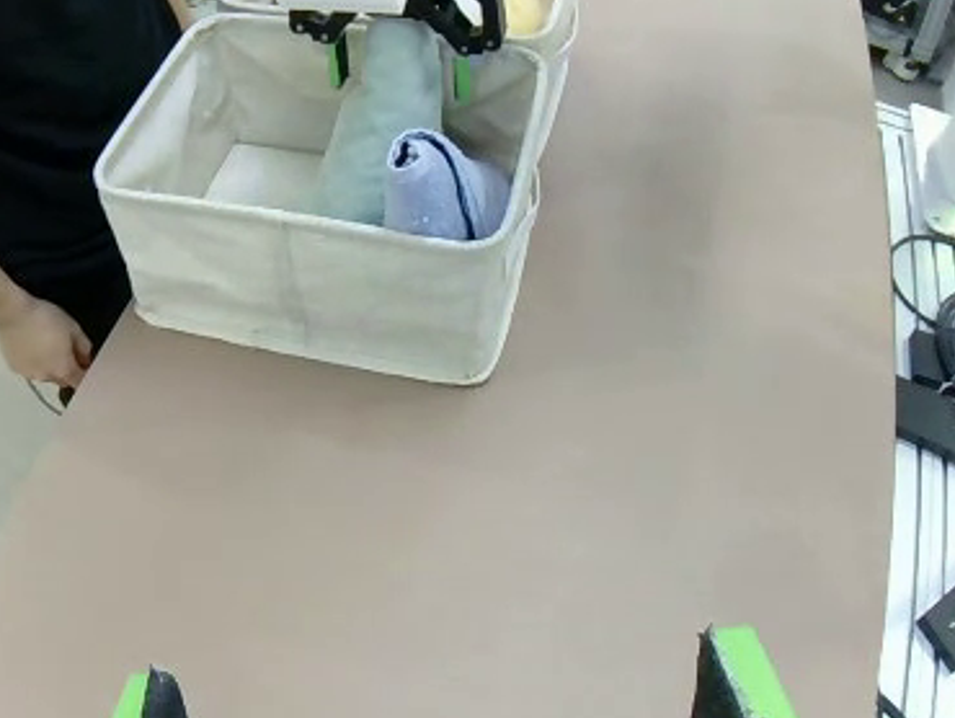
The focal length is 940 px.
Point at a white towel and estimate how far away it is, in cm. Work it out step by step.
Position in the image: (445, 194)
Opposite edges: (441, 235), (454, 146)
Apparent size = √((454 - 441)² + (235 - 146)²) = 90 px
Real size ≈ 5.6 cm
Depth = focal length · real size / apparent size = 940 · 5.6 / 90 = 58.5 cm
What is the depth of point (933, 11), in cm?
196.6
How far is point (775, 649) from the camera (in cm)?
54.2
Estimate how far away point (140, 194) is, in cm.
59.6
